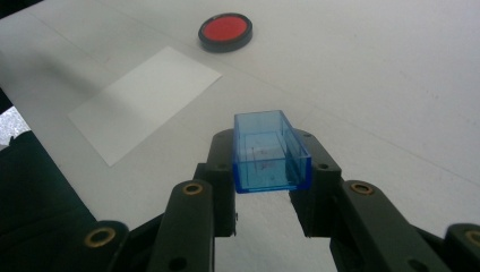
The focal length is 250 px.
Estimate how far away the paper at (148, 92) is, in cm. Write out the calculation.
Actual size ≈ 14.7 cm
Endpoints: (89, 141), (191, 58)
Apparent size = √((191 − 89)² + (141 − 58)²) = 132 px
Depth = focal length × actual size ÷ apparent size = 250 × 14.7 ÷ 132 = 27.8 cm
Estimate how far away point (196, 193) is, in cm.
6.9
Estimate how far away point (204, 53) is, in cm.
30.4
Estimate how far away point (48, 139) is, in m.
0.255
